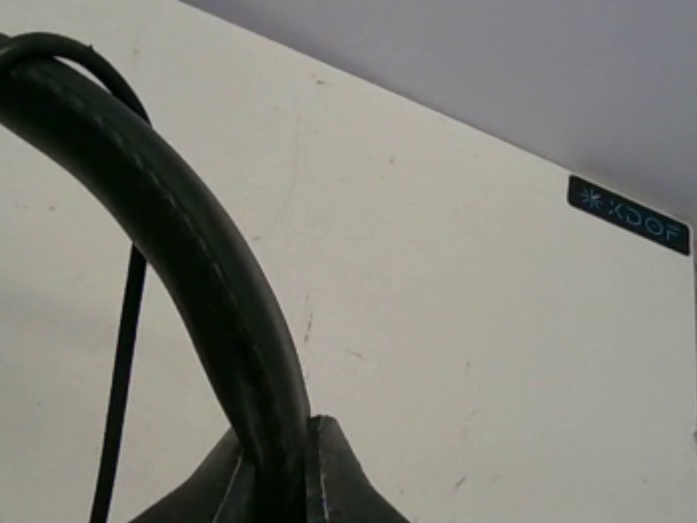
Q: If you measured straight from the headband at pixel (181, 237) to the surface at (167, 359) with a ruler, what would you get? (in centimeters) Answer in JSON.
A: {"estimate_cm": 33.7}
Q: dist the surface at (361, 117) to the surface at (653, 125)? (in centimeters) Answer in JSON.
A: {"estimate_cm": 21.6}
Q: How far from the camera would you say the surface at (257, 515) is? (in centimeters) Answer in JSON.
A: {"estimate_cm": 10.7}
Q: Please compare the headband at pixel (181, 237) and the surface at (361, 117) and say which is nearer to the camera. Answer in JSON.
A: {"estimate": "headband at pixel (181, 237)"}
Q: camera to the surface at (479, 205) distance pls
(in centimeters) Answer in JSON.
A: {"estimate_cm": 58.3}
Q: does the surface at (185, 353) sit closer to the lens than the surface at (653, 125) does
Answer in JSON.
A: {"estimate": true}
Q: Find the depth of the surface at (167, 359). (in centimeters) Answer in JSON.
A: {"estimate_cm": 43.4}
